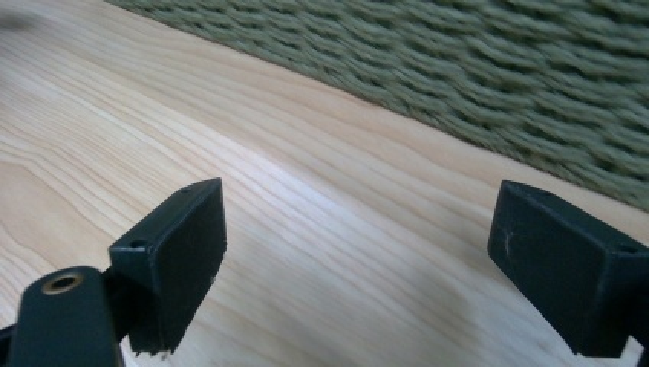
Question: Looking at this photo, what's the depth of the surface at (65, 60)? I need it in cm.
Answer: It's roughly 20.9 centimeters from the lens.

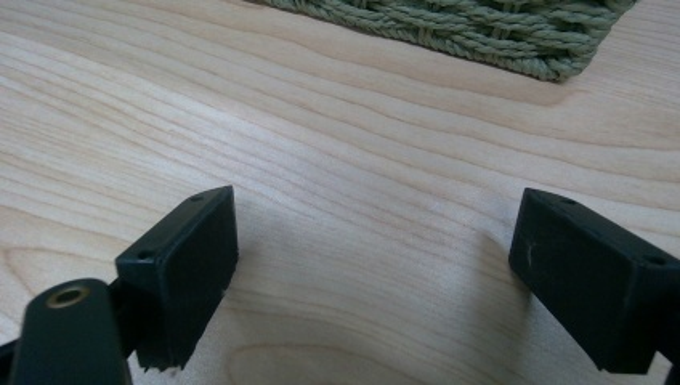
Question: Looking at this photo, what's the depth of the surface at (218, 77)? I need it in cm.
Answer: It's roughly 13.5 centimeters from the lens.

